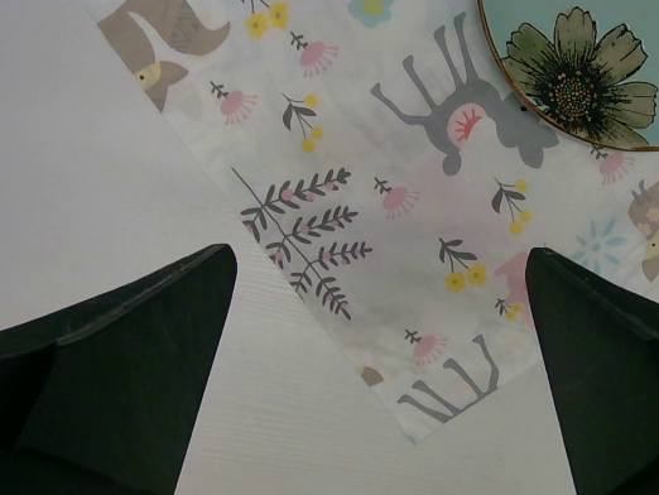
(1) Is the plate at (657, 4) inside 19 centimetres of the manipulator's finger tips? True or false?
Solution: false
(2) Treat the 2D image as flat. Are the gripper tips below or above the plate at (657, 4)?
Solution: below
